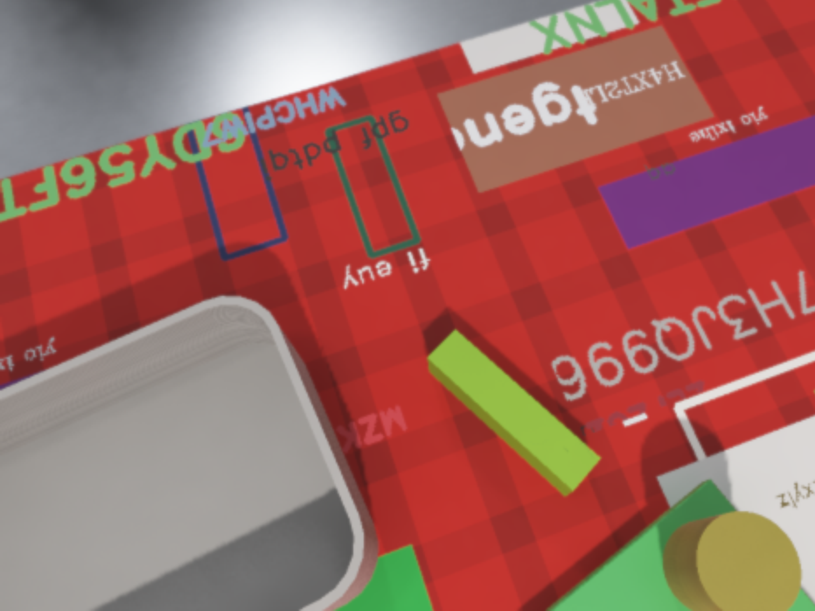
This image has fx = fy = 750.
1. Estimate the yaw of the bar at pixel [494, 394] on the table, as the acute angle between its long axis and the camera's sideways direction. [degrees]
around 44 degrees
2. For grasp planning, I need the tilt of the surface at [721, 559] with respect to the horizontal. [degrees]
around 0 degrees
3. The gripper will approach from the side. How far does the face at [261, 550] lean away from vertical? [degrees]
around 90 degrees
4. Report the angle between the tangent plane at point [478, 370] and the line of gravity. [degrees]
around 90 degrees
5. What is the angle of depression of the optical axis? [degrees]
around 70 degrees
